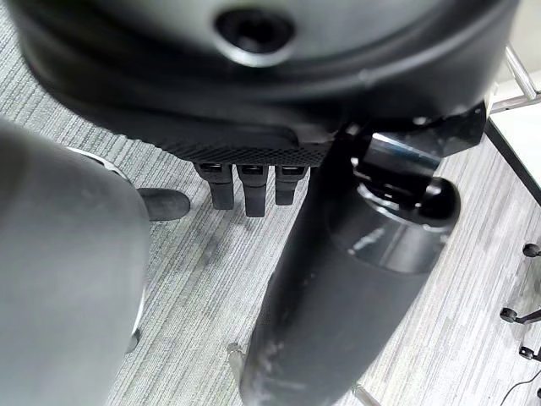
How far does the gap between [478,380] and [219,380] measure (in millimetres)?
1151

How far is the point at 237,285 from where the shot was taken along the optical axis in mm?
645

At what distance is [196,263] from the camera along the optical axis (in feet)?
1.98

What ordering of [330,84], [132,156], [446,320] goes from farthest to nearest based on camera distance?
[446,320]
[132,156]
[330,84]

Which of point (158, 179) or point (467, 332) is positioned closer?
point (158, 179)

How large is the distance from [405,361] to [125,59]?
1.10 meters

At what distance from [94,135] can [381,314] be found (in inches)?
25.10

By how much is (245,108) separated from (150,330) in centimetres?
65.9

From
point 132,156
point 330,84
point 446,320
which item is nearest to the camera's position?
point 330,84

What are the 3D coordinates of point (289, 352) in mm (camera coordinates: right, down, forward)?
(2, 42, 77)

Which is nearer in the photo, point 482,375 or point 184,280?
point 184,280

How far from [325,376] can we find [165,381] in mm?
688

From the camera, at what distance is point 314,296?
0.07 metres

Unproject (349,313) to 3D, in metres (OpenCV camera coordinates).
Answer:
(0.017, 0.026, 0.066)

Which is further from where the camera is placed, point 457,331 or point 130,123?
point 457,331

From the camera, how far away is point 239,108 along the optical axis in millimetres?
59

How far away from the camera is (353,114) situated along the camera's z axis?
0.06m

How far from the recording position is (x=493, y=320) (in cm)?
110.0

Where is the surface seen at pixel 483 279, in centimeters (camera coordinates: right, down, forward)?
(80.9, 26.8, 103.6)

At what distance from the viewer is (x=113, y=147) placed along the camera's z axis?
531 millimetres

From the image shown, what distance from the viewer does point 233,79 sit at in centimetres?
5.3

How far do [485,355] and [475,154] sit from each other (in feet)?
2.85

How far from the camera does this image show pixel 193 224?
1.956 feet
